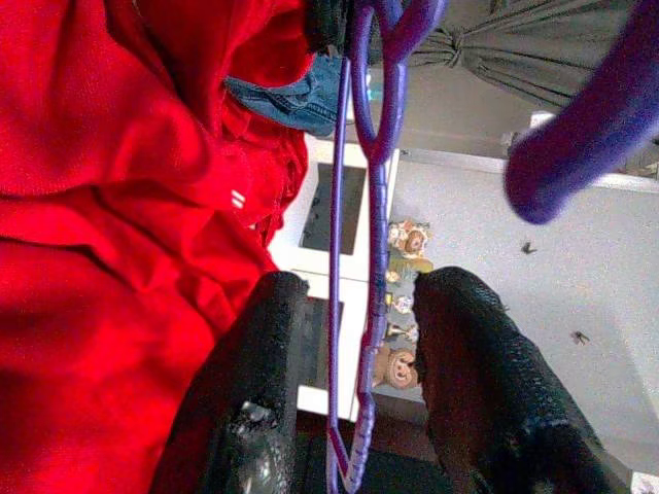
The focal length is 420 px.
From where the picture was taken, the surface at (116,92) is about 0.13m away.
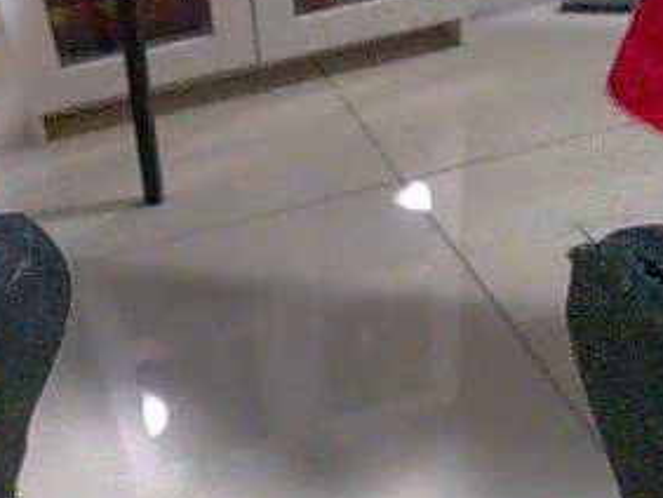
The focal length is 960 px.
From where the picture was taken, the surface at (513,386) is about 1.03m away.
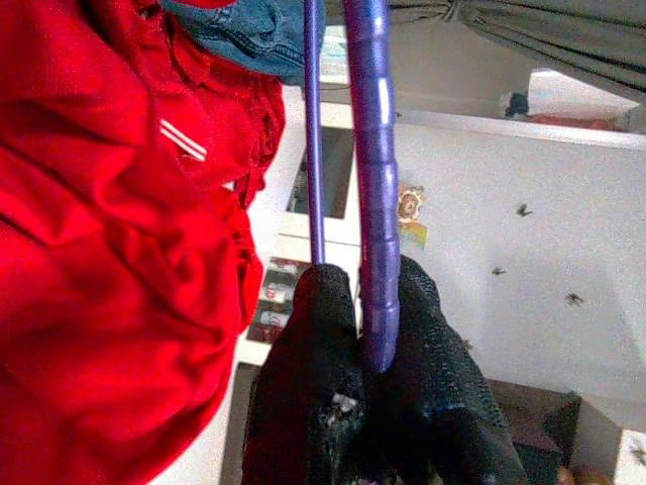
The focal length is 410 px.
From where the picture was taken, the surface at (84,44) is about 0.12m away.
